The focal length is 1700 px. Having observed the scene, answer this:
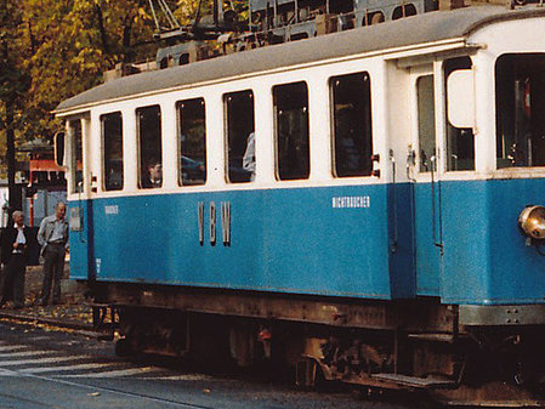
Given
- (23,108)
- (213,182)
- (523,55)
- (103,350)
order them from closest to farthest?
(523,55) → (213,182) → (103,350) → (23,108)

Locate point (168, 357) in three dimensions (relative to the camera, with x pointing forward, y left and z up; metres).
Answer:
(18.65, 1.13, -1.66)

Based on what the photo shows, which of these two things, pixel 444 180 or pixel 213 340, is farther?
pixel 213 340

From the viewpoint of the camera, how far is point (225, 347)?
17.3 m

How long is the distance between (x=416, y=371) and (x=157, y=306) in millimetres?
4717

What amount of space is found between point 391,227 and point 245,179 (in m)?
2.53

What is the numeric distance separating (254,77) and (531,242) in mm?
3751

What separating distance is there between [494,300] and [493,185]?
0.85 m

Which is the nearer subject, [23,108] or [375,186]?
[375,186]

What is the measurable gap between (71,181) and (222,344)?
3.94 metres

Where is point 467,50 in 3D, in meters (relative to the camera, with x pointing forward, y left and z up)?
(12.65, -1.47, 1.16)

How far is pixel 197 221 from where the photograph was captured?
16522 mm

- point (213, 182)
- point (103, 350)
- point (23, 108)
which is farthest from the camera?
point (23, 108)

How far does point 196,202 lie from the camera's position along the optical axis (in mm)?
16528

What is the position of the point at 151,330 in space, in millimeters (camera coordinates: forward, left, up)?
(18622, 1315, -1367)

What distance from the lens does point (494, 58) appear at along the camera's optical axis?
12.6m

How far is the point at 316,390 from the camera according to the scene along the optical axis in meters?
15.6

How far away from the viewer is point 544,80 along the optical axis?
12716mm

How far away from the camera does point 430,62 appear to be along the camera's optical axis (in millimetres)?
13058

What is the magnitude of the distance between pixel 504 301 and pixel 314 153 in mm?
2534

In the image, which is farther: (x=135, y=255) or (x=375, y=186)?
(x=135, y=255)

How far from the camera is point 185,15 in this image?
2506 centimetres

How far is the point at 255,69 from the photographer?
15190mm
